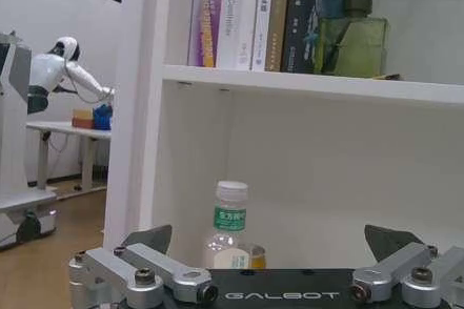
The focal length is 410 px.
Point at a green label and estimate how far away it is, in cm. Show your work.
Position in the image: (230, 221)
Opposite edges: (215, 218), (244, 220)
Span in pixels = sqrt((244 - 215)^2 + (220 - 218)^2) = 29 px
Physical span ≈ 3.6 cm
Distance from the camera = focal length * physical span / span in pixels = 410 * 3.6 / 29 = 50.9 cm
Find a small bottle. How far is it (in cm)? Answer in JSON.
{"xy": [223, 253], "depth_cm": 49.9}
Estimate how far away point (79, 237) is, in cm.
289.7
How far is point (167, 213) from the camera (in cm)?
55.8
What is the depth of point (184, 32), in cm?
54.9
